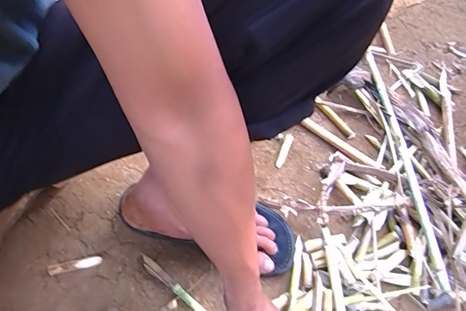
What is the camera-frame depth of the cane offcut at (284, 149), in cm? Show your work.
Opposite edges: (290, 134), (277, 168)
Actual size across the view ≈ 6.8 cm
Size in pixels = √((290 - 277)² + (168 - 134)²) = 36 px
Focal length ≈ 350 px
Distance from the camera = focal length · actual size / size in pixels = 350 · 6.8 / 36 = 66.1 cm
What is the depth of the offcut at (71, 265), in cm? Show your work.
Opposite edges: (47, 271), (102, 259)
Actual size across the view ≈ 8.6 cm
Size in pixels = √((102 - 47)² + (271 - 259)²) = 56 px
Distance from the camera = focal length · actual size / size in pixels = 350 · 8.6 / 56 = 53.8 cm
